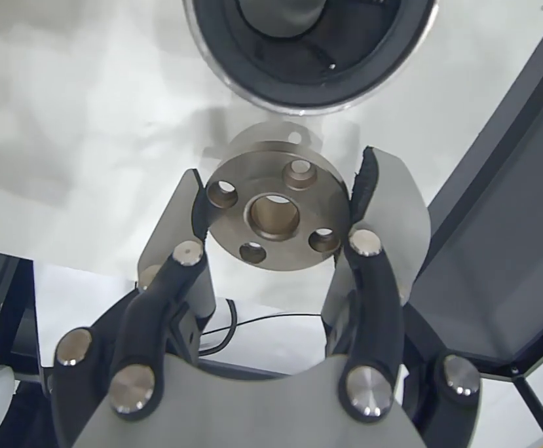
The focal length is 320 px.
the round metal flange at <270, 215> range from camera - 11.7 centimeters.
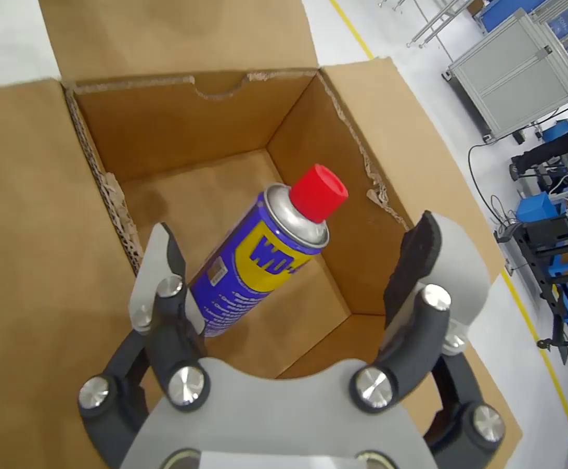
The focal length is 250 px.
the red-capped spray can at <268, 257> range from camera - 18.0 centimeters.
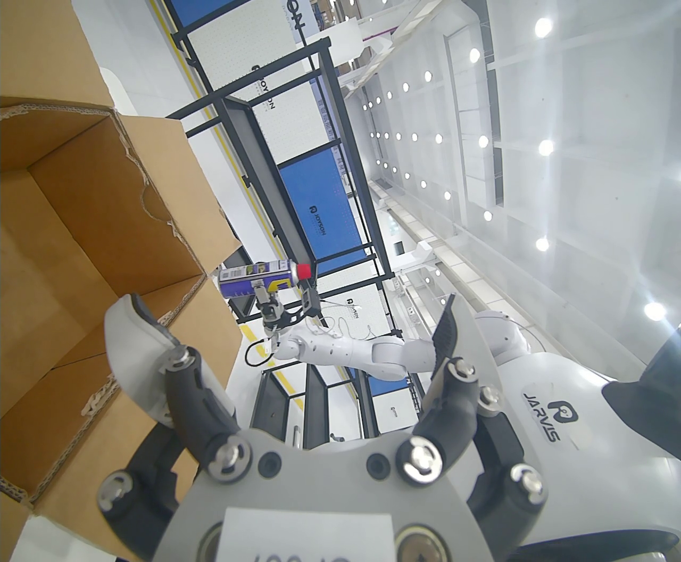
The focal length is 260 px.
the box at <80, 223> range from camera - 33.2 centimeters.
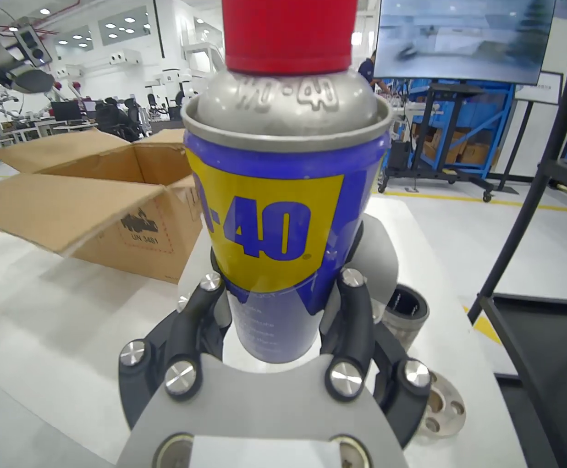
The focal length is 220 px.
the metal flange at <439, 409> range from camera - 19.1 centimeters.
